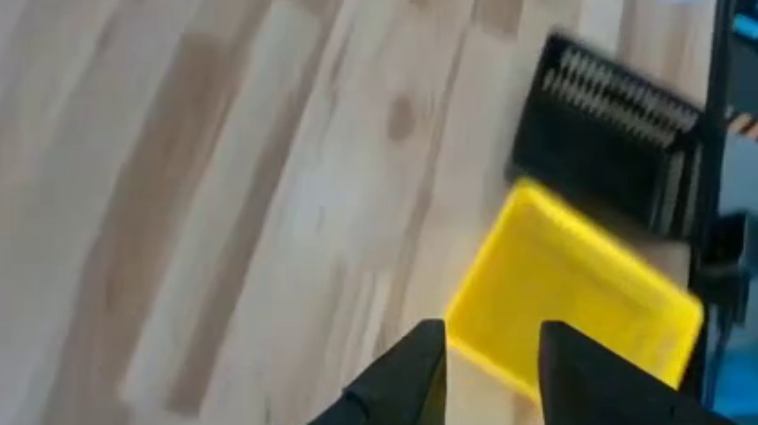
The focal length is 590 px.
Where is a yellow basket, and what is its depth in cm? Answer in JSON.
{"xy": [579, 308], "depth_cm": 42.8}
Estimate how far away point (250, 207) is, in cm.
37.2
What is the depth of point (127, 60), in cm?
36.7
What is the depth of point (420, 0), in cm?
44.5
